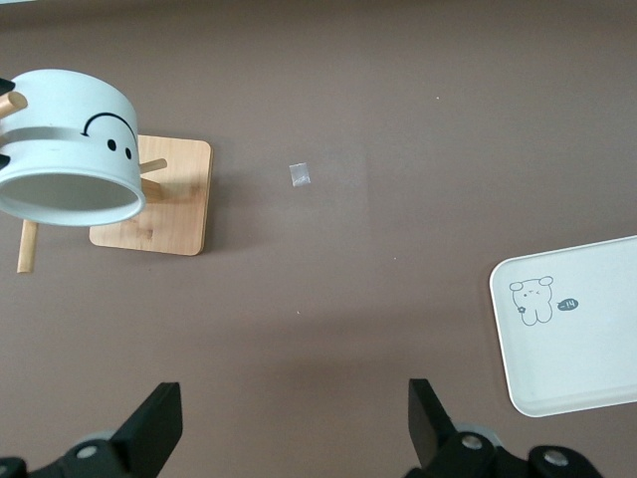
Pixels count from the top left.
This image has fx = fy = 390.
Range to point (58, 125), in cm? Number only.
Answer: 25.3
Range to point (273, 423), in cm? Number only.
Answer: 54.0
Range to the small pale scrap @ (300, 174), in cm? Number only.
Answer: 53.8
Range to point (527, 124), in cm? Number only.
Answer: 52.4
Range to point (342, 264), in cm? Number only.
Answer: 53.5
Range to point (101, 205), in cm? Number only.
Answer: 32.1
